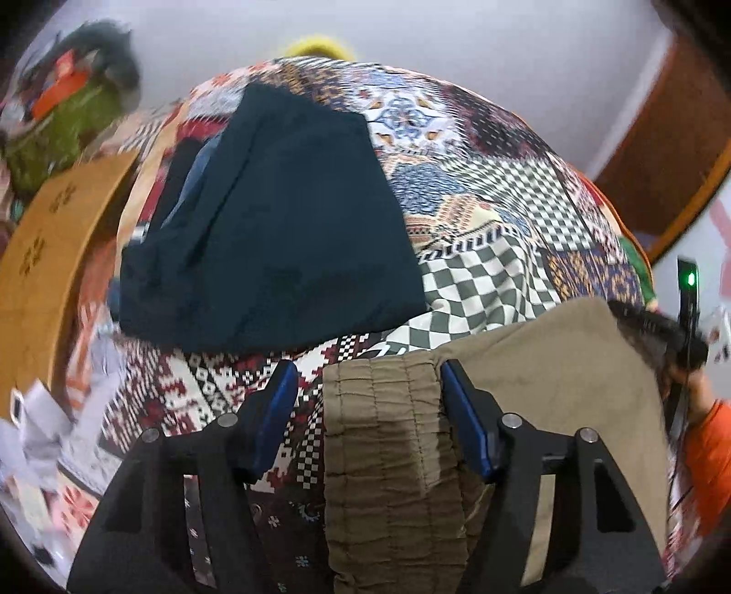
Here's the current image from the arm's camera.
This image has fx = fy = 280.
Is it the case that the point at (394,202) lies farther from the camera than the patterned bed blanket located at (494,274)? (yes/no) Yes.
Distance from camera to the point at (418,187): does it exceed 6 inches? (yes/no) Yes.
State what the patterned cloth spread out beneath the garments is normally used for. It is normally used to cover a bed.
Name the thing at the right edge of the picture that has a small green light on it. A black handheld gripper device
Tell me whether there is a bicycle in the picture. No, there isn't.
